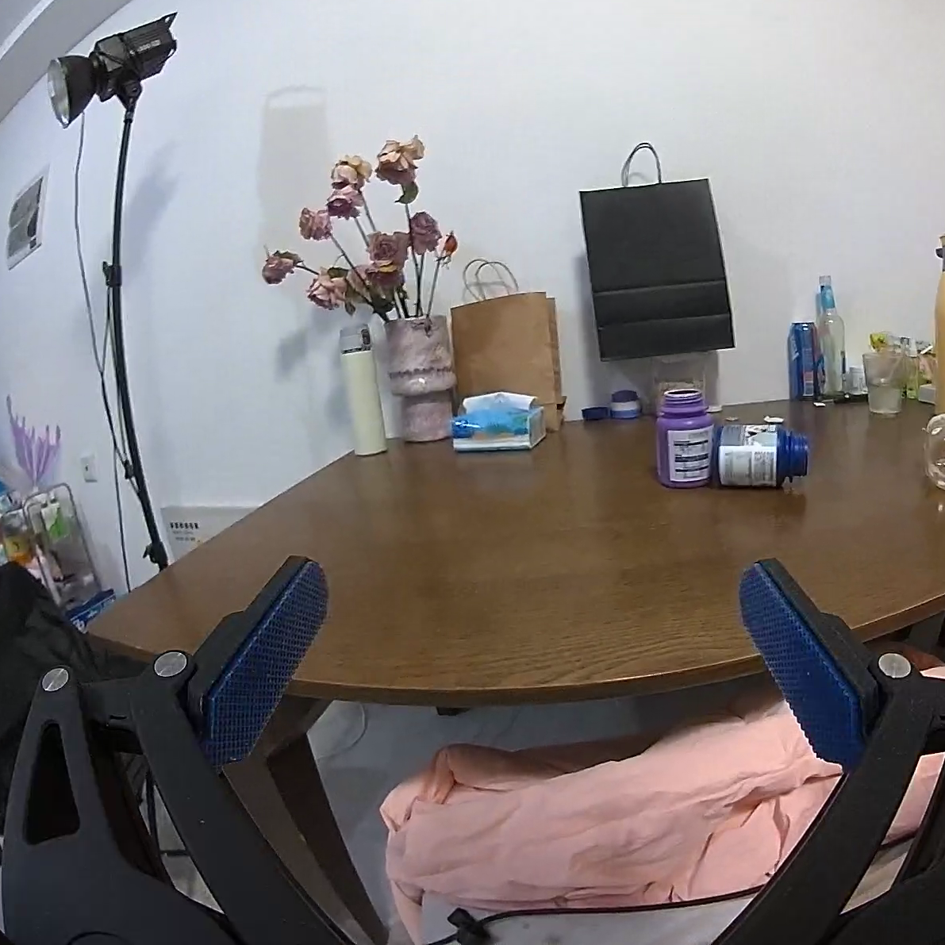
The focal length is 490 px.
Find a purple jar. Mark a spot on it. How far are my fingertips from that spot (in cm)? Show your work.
Where the fingertips would meet: at (530, 545), depth ≈ 13.1 cm
Purple jar: at (686, 431), depth ≈ 48.5 cm
Forward = object depth − fingertip depth = 48.5 − 13.1 = 35.4 cm
Right of the fingertips ≈ 16.0 cm
Down from the fingertips ≈ -2.1 cm
Distance = √(forward² + right² + down²) = √(35.4² + 16.0² + (-2.1)²) = 38.9 cm
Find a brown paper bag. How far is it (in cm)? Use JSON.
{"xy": [505, 344], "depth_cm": 91.9}
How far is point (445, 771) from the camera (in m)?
0.307
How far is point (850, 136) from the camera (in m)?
0.855
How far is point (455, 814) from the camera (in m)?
0.224
